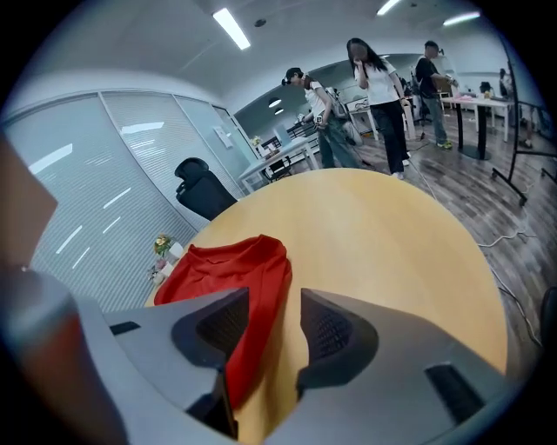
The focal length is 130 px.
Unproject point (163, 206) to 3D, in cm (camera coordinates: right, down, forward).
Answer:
(-87.7, -14.9, 84.0)

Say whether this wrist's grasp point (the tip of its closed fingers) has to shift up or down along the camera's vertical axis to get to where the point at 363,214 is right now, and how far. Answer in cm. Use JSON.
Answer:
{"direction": "up", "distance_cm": 7.1}

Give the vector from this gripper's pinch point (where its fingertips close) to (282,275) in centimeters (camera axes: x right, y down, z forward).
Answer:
(1.7, 1.6, 6.4)

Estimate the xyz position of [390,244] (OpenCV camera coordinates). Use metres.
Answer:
(0.144, 0.024, 0.133)

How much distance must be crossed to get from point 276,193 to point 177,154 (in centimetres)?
131.5

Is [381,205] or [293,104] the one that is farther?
[293,104]

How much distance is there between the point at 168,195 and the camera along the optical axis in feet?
2.933

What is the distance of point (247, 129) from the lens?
3617mm

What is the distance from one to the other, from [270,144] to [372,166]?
1.682 metres

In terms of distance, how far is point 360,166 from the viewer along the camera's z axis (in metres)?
1.476

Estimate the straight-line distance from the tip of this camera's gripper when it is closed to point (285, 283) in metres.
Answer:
0.078

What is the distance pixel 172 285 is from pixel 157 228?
795mm

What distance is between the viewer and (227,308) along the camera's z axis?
0.259ft

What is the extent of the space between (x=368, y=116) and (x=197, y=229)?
398.4cm

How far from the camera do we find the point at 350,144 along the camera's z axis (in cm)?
130.7

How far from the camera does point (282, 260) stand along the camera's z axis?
19.0 cm

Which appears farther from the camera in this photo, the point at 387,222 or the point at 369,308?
the point at 387,222

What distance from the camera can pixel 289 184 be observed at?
0.480 meters

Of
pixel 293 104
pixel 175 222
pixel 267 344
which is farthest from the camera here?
pixel 293 104

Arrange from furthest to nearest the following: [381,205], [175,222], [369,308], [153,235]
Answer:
[175,222] → [153,235] → [381,205] → [369,308]

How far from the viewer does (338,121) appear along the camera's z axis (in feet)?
3.823

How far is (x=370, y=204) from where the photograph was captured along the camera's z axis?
0.198 metres

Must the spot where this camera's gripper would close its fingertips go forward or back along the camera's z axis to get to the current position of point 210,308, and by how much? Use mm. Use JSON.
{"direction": "back", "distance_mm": 40}

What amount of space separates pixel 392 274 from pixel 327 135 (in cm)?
176.0

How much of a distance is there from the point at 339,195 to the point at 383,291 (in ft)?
0.683

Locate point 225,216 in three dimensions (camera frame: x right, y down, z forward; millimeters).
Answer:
(-242, -41, 618)

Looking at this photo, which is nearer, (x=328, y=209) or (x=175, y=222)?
(x=328, y=209)
